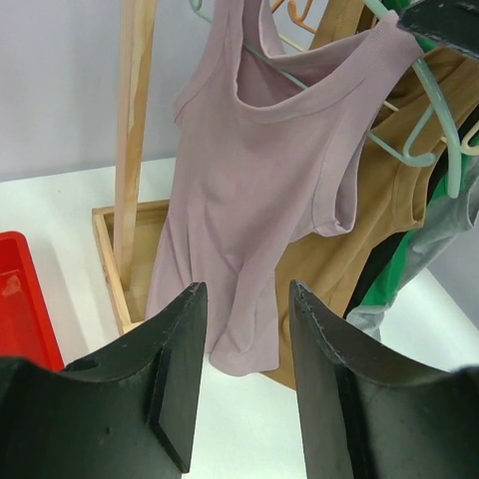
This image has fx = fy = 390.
How far in front of the end effector tip, along its axis, is the fabric located at (x=266, y=164) (cm)? Roughly is fine. Leave out the unit.
25
In this picture, the fabric located at (x=266, y=164) is left of the gripper or right?
right
